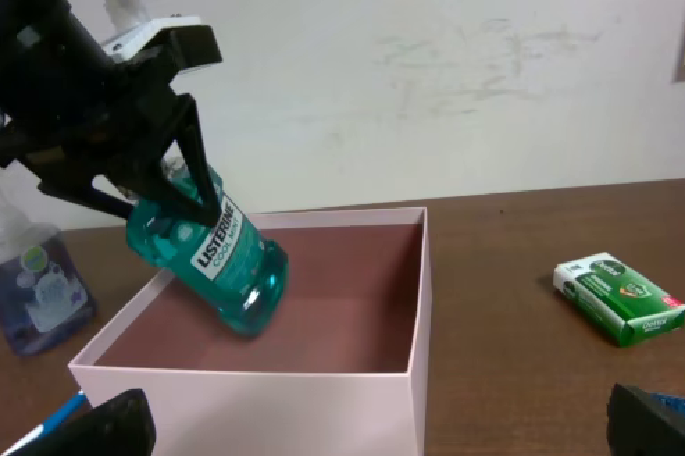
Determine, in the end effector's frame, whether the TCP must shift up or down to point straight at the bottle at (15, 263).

In the gripper frame, the vertical direction toward the bottle at (15, 263) is down.

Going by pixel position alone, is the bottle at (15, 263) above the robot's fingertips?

Yes.

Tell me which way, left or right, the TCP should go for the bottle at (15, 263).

To reach the bottle at (15, 263), the hand has to go left.

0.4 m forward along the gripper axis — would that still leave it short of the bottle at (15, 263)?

No.

